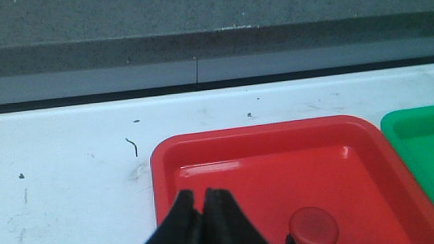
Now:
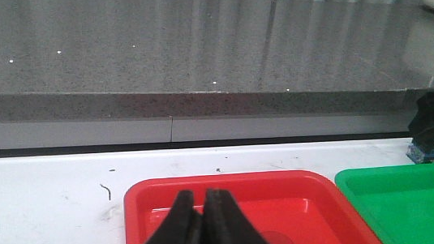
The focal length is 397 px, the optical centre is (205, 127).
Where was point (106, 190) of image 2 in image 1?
[132, 145]
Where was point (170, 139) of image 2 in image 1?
[196, 80]
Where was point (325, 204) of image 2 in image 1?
[369, 155]
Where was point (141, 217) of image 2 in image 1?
[170, 177]
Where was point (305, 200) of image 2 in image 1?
[345, 148]
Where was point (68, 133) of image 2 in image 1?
[86, 81]
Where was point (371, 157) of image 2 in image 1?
[422, 88]
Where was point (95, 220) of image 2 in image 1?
[123, 180]
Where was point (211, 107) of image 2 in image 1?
[239, 44]
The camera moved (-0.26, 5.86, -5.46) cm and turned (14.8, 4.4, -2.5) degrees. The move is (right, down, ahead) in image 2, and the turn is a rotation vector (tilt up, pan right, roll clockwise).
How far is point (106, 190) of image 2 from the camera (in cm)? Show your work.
Match in image 1: (132, 145)
Lens distortion: small
Without the rotation = (132, 145) rotated by (-14.8, -4.4, 2.5) degrees = (93, 249)
Shift in y = 249 - 190 = 59 px
Pixels from centre = 249 - 127 = 122 px
Depth = (focal length · move down - pixels from centre · move ahead) / shift = (397 · 5.86 - 122 · (-5.46)) / 59 = (2326.42 - (-666.12)) / 59 = 2992.54 / 59 = 50.7 cm
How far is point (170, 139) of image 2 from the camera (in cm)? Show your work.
Match in image 1: (196, 80)
Lens distortion: small
Without the rotation = (196, 80) rotated by (-14.8, -4.4, 2.5) degrees = (165, 182)
Shift in y = 182 - 139 = 43 px
Pixels from centre = 182 - 127 = 55 px
Depth = (focal length · move down - pixels from centre · move ahead) / shift = (397 · 5.86 - 55 · (-5.46)) / 43 = (2326.42 - (-300.3)) / 43 = 2626.72 / 43 = 61.1 cm
